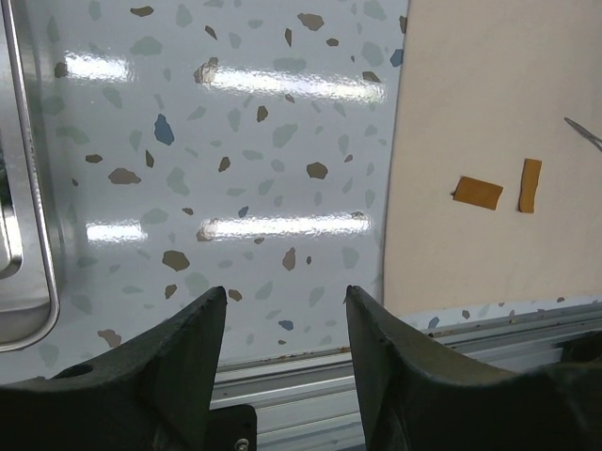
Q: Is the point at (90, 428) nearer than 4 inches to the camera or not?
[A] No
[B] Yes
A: B
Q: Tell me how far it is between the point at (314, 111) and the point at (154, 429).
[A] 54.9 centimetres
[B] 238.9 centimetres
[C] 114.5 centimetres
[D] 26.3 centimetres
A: D
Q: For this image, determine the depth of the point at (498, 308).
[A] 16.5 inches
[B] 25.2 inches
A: A
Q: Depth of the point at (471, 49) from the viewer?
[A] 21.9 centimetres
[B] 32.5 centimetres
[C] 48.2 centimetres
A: B
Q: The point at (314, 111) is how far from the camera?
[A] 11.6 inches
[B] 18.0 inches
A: A
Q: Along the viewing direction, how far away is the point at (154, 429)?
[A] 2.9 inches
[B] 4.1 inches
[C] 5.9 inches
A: A
